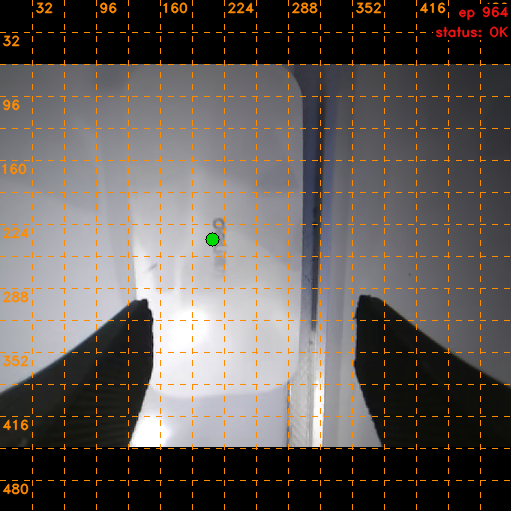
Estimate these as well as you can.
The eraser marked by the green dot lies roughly 1.5 inches from the fingertips.
